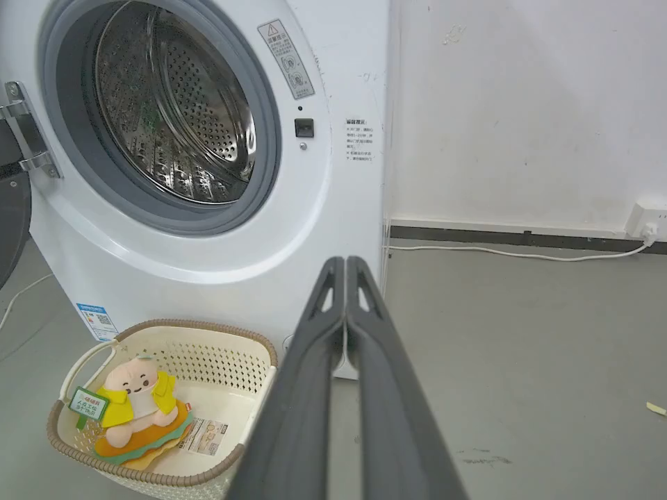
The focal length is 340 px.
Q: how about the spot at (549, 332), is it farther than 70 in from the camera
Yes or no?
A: No
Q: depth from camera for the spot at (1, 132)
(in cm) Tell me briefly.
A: From where the picture was taken, the spot at (1, 132) is about 44.2 cm away.
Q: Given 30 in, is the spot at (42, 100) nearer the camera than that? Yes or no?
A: Yes
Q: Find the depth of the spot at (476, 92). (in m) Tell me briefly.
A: The spot at (476, 92) lies at roughly 0.792 m from the camera.
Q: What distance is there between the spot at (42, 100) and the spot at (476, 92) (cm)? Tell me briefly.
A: Measured point to point, the spot at (42, 100) and the spot at (476, 92) are 82.7 cm apart.
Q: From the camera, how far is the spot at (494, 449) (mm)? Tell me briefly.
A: The distance between the lens and the spot at (494, 449) is 545 mm.
